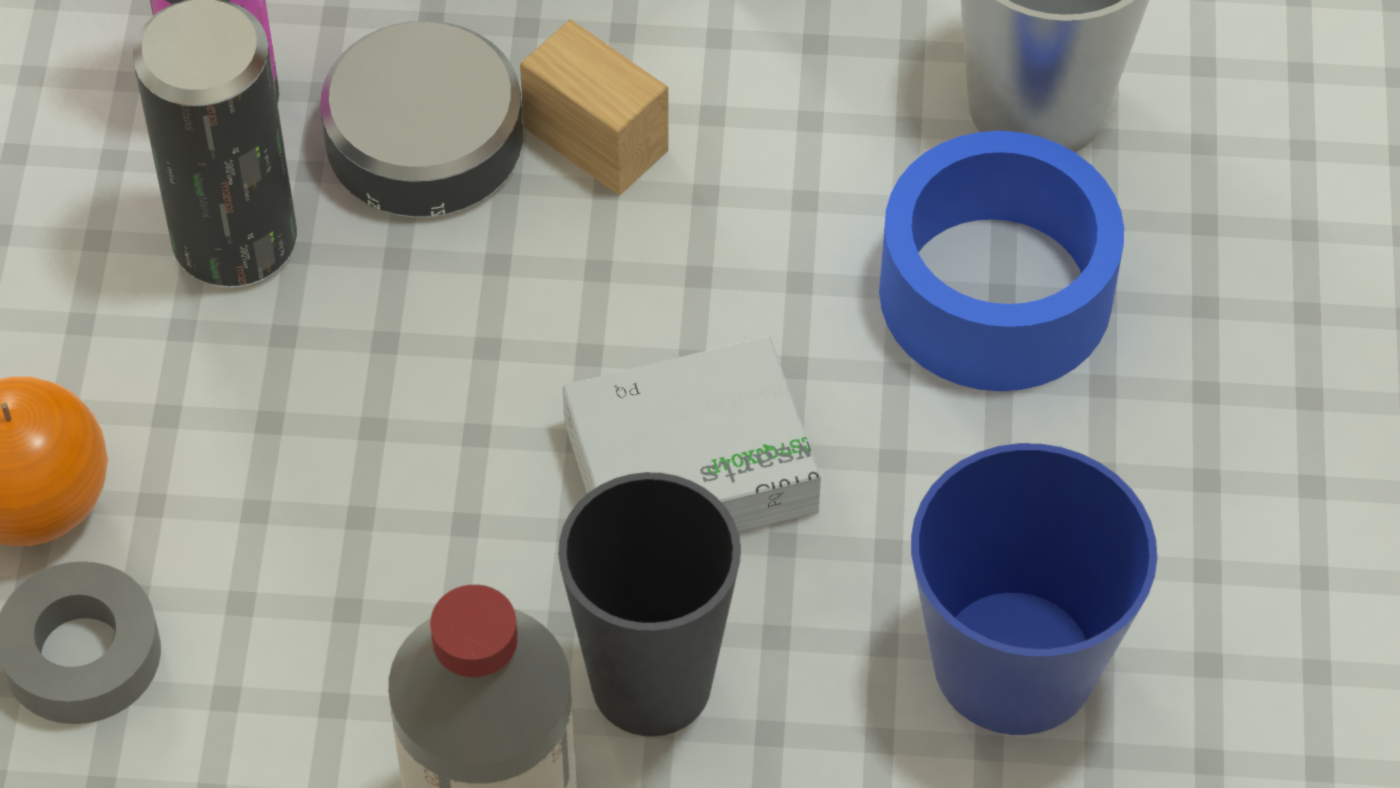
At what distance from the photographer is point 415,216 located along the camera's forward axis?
59.38 inches

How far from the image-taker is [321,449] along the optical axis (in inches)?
57.12

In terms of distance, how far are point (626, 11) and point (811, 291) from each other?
0.556ft

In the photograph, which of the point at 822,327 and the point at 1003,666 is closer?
the point at 1003,666

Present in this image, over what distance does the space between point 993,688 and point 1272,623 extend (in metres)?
0.14

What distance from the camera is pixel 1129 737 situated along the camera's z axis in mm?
1382

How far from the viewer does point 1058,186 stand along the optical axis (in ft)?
4.85

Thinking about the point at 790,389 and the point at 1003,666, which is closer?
the point at 1003,666

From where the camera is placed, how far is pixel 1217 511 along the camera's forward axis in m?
1.44

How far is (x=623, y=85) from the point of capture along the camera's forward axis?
1494 mm

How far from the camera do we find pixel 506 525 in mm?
1432

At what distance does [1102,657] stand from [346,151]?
0.40 meters

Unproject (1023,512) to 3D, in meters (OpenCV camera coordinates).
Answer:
(0.125, 0.046, 1.375)

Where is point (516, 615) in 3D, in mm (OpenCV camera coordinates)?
(-66, 80, 1279)

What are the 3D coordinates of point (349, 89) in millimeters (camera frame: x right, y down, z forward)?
(-148, -129, 1507)

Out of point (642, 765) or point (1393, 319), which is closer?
point (642, 765)

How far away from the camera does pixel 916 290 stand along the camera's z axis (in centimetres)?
143.7

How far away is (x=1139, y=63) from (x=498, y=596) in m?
0.47

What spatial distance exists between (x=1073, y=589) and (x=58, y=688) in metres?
0.40

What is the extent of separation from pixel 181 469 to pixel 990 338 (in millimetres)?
332

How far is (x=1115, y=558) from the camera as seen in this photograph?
4.461 ft
